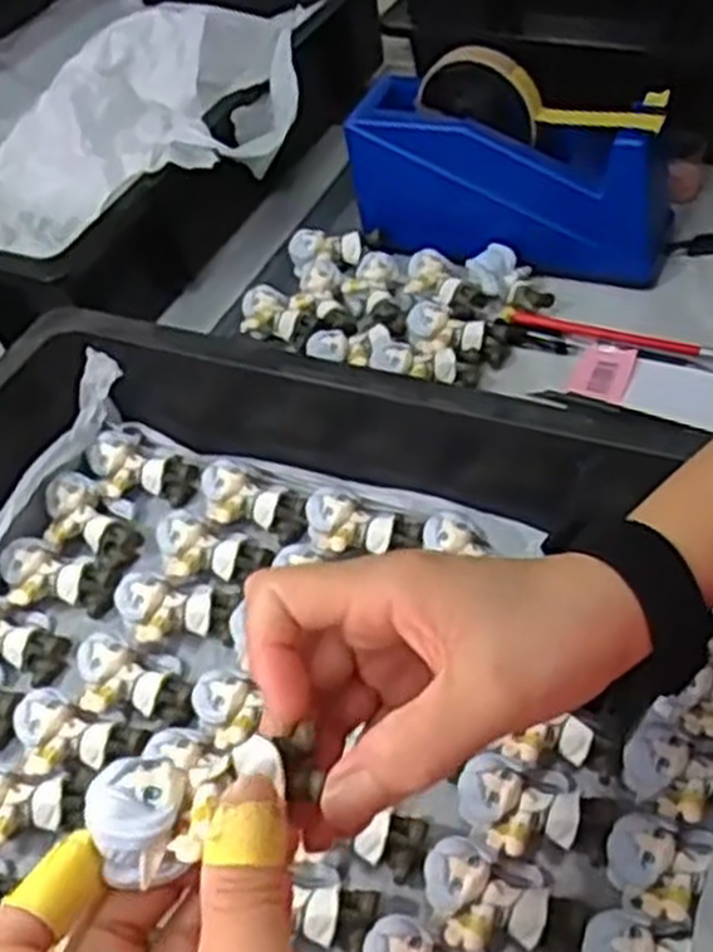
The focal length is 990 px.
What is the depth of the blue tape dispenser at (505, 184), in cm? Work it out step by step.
Edge pixels: (343, 131), (668, 187)
Physical size ~ 20.7 cm
Apparent size = sqrt((668 - 343)**2 + (187 - 131)**2) = 330 px
Depth = focal length * physical size / apparent size = 990 * 20.7 / 330 = 62.1 cm
